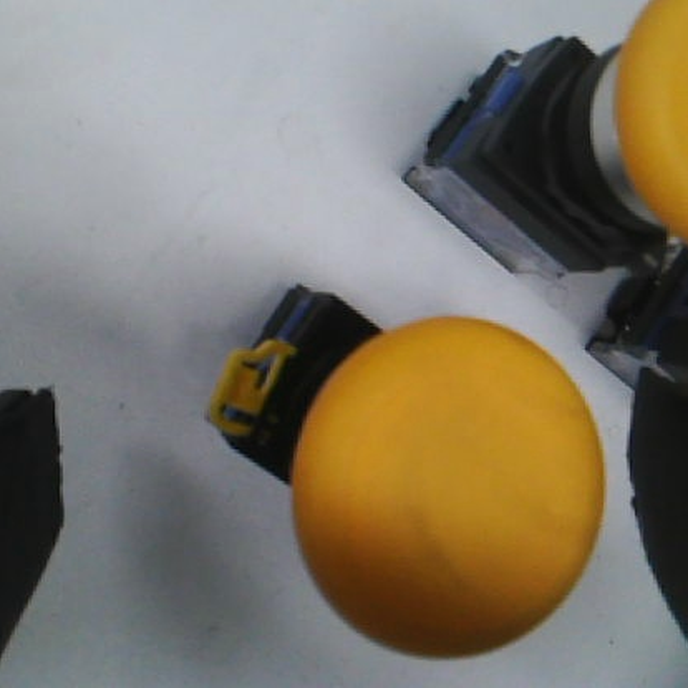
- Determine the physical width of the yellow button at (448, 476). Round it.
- About 4 cm.
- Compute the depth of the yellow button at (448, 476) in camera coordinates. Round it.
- About 9 cm.
